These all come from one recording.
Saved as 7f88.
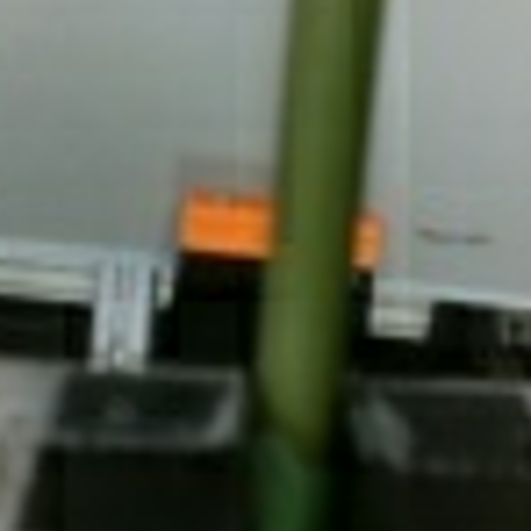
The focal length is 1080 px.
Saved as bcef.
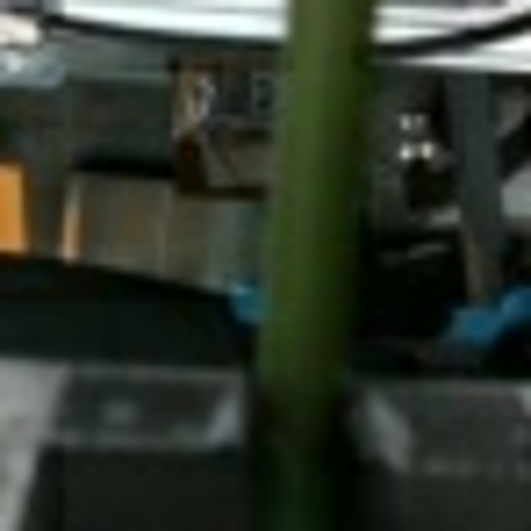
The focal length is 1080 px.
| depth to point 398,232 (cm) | 229.5 |
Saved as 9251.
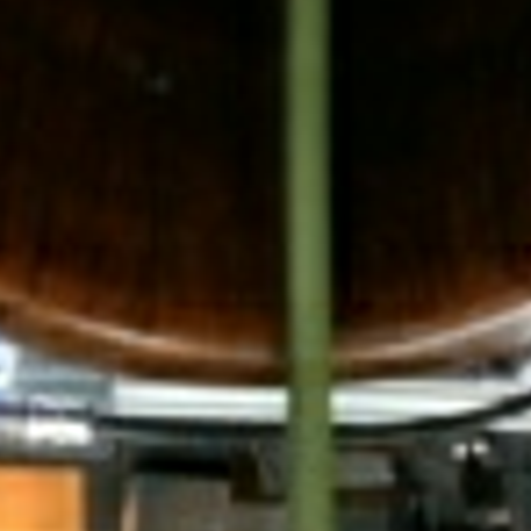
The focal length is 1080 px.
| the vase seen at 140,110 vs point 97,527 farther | point 97,527 |
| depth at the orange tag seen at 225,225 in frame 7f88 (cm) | 31.4 |
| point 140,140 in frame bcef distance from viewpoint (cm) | 212.6 |
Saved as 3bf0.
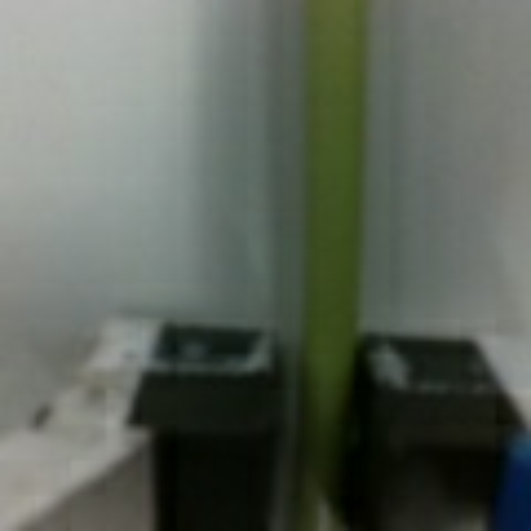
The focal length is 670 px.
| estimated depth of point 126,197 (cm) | 6.4 |
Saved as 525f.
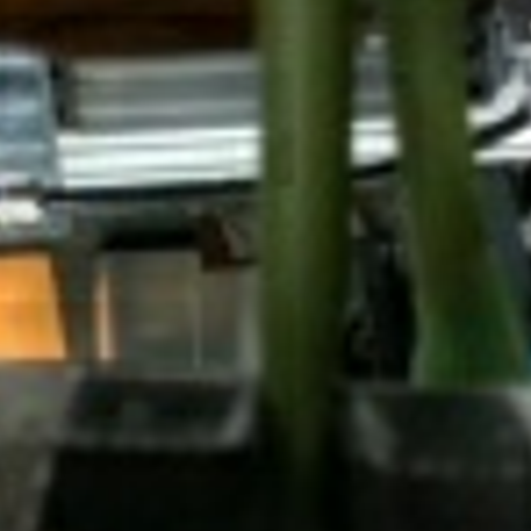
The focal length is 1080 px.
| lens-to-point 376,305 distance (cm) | 182.8 |
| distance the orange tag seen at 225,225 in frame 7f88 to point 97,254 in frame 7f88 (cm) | 4.6 |
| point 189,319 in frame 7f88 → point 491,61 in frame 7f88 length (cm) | 11.9 |
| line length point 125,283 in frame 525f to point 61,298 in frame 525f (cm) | 16.4 |
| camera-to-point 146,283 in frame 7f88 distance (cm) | 49.4 |
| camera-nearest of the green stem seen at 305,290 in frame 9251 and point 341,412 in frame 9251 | green stem seen at 305,290 in frame 9251 |
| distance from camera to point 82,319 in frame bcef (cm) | 101.6 |
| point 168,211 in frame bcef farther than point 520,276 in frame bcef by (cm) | 97.1 |
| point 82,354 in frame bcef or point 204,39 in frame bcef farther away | point 82,354 in frame bcef |
